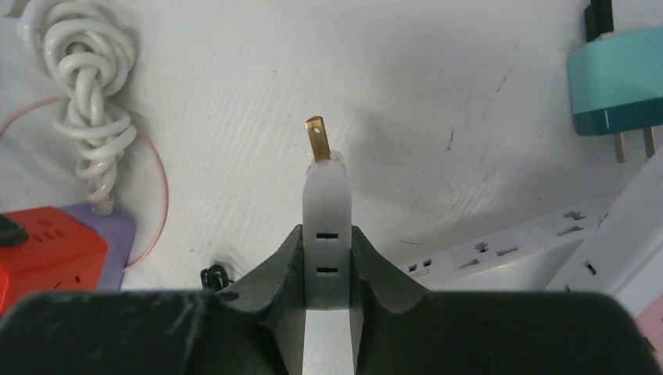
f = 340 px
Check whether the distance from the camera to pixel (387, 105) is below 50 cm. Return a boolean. true
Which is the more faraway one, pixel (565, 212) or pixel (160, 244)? pixel (160, 244)
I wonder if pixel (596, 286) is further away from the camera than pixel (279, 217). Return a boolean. false
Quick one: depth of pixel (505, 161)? about 19.7 cm
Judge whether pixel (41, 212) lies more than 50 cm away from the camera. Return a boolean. false
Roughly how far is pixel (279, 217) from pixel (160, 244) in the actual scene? about 10.2 cm
